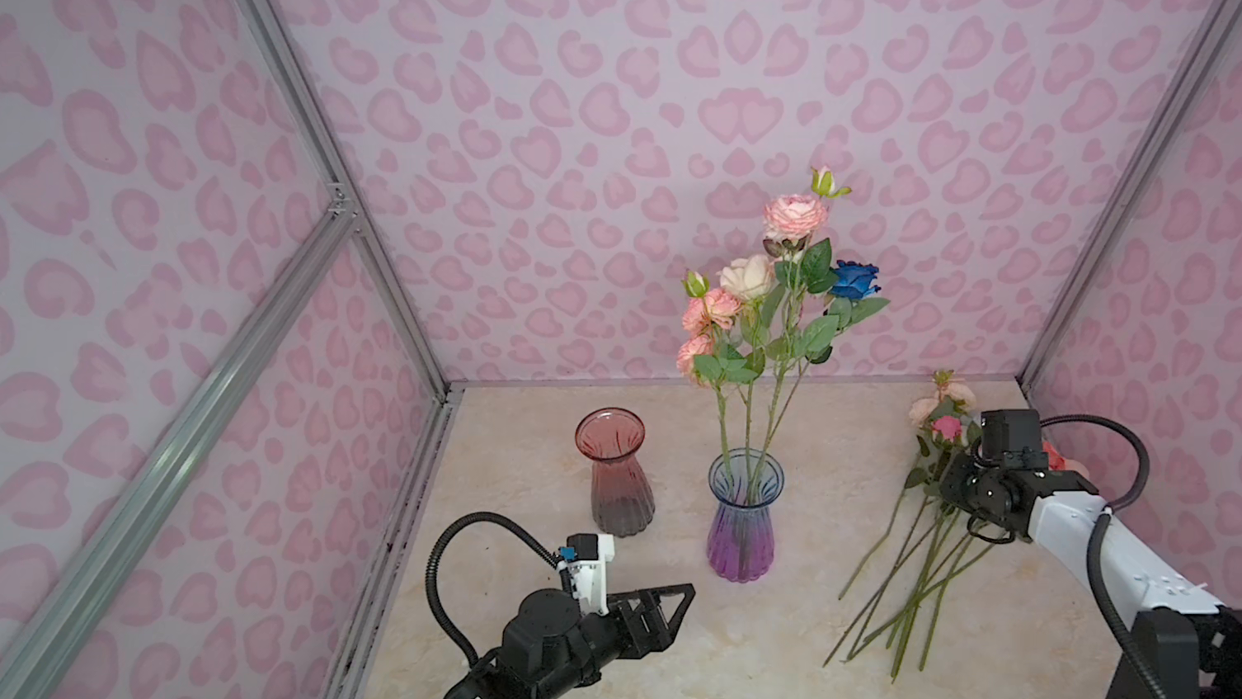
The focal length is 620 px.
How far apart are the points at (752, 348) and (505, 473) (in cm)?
55.5
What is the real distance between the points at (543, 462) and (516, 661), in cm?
58.1
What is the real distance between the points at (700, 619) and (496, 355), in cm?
66.1
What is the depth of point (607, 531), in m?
1.000
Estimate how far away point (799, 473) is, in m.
1.097
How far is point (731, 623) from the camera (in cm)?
91.7
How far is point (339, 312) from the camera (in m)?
0.965
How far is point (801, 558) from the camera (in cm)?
98.0
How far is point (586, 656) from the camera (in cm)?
64.4
